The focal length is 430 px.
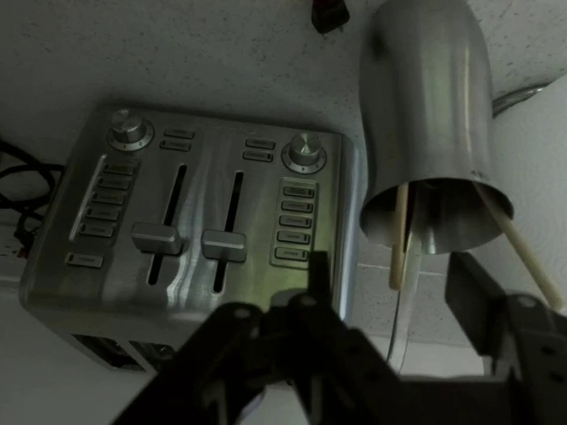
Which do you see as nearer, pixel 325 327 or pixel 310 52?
pixel 325 327

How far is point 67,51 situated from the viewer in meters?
0.356

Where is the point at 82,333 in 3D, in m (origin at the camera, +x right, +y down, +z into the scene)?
(-0.158, 0.096, 0.349)

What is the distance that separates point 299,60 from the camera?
33.9 centimetres

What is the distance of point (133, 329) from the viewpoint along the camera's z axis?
0.328 meters

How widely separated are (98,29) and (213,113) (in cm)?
11.0

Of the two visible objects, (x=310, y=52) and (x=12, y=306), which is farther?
(x=12, y=306)

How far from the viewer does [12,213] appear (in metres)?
0.571

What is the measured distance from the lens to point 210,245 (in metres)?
0.310

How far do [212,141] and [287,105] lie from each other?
74 mm

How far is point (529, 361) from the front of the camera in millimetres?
85

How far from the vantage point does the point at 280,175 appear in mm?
358

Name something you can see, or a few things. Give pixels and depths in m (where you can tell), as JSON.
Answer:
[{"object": "steel toaster", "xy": [191, 195], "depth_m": 0.343}, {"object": "pale metallic handle", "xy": [406, 301]}]

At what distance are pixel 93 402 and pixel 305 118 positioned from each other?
416 mm

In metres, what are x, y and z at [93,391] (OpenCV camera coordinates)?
(-0.227, 0.214, 0.528)

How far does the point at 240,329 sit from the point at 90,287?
0.785 ft

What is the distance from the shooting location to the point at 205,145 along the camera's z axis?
366 mm

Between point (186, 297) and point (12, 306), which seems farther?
point (12, 306)
